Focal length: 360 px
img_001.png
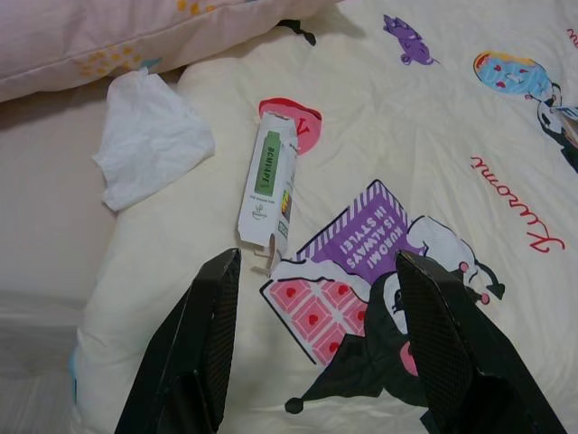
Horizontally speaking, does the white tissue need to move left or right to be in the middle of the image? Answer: Right.
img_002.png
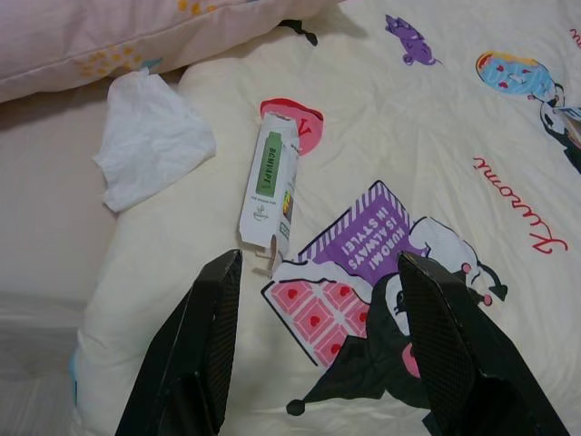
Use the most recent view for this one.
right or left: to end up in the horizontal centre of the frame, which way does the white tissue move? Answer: Right.
